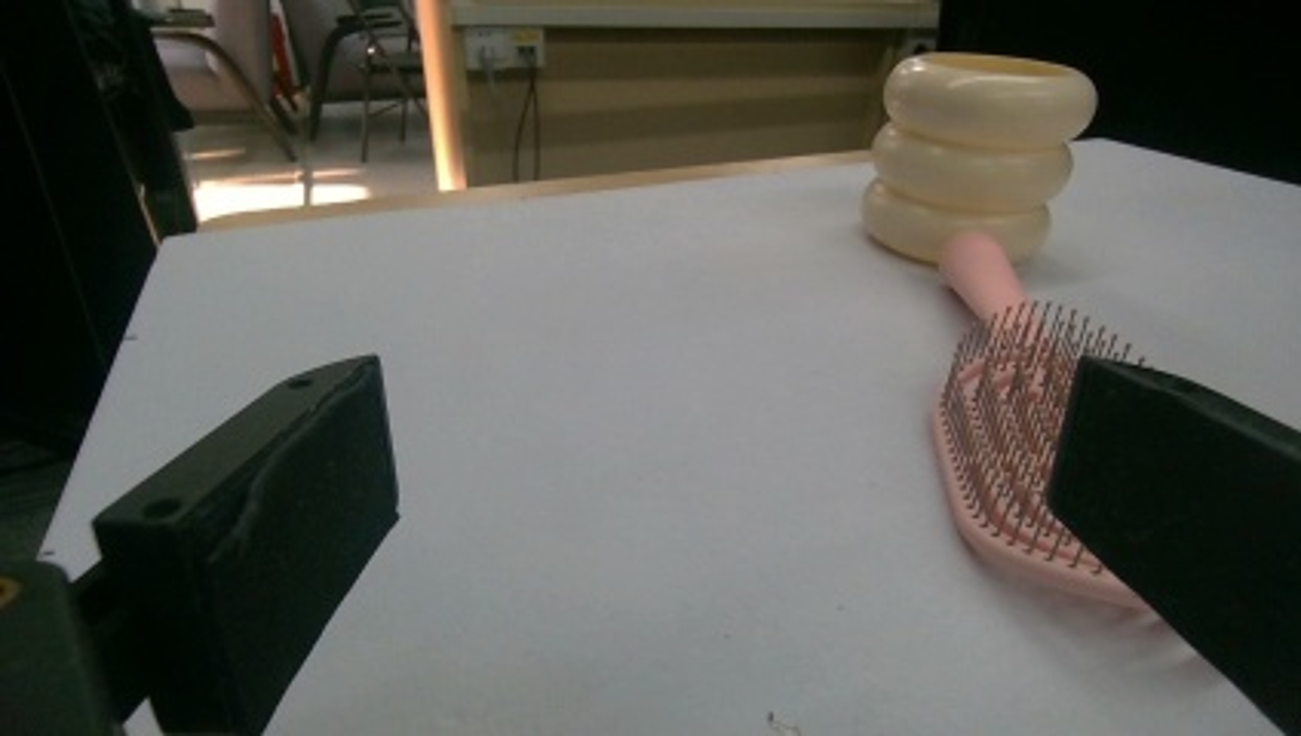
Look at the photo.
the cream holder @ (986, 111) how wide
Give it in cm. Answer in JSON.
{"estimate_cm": 9.7}

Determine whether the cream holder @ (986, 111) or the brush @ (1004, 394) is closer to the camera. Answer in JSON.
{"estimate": "brush"}

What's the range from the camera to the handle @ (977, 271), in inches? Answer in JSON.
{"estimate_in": 12.2}

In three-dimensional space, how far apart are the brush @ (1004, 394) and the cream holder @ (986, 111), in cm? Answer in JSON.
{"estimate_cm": 15.9}

